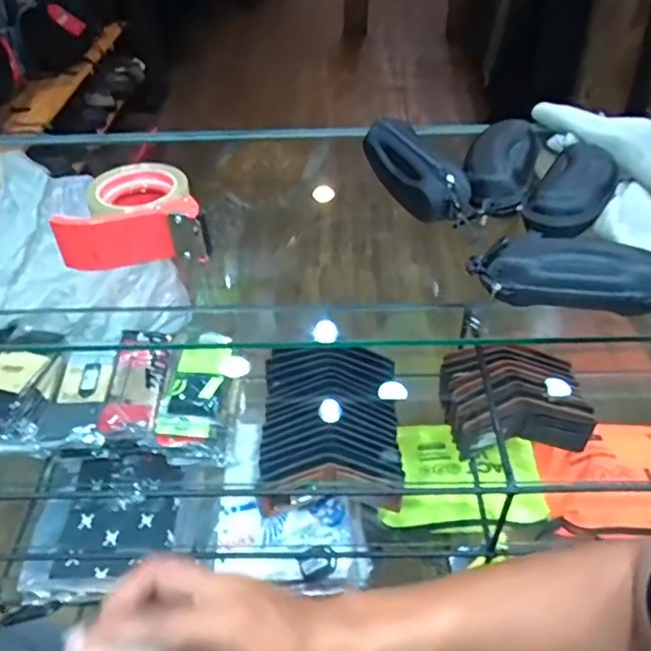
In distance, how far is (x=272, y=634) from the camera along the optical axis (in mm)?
345

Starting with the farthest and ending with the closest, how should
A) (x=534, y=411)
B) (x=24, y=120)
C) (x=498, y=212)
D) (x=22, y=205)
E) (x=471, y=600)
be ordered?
(x=24, y=120) → (x=22, y=205) → (x=534, y=411) → (x=498, y=212) → (x=471, y=600)

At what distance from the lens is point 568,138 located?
71.2 cm

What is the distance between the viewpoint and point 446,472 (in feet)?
3.398

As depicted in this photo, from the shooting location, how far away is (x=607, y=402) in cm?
121.0

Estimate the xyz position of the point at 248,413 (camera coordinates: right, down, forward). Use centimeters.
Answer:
(-14.6, 16.8, 112.2)

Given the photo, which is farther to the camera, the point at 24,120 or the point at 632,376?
the point at 24,120

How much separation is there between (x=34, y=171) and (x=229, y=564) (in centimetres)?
152.6

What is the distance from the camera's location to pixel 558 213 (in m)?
0.563

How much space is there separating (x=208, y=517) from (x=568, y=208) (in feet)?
2.555

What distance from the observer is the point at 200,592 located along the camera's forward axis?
0.354m

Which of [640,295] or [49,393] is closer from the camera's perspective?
[640,295]

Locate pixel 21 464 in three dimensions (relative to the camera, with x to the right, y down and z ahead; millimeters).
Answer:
(-607, 279, 1177)

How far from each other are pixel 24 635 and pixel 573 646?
349mm

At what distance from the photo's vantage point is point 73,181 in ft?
6.548

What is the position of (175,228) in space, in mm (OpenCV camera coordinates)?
(-147, -95, 576)

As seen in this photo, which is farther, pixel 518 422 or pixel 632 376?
pixel 632 376

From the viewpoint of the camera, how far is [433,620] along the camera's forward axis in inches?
15.14

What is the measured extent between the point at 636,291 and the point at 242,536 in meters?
0.773

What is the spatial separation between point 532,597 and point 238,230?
2485mm

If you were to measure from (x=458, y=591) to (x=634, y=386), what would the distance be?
91.3 cm

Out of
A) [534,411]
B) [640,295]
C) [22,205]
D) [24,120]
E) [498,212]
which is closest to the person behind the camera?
[640,295]

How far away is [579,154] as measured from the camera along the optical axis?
623 mm
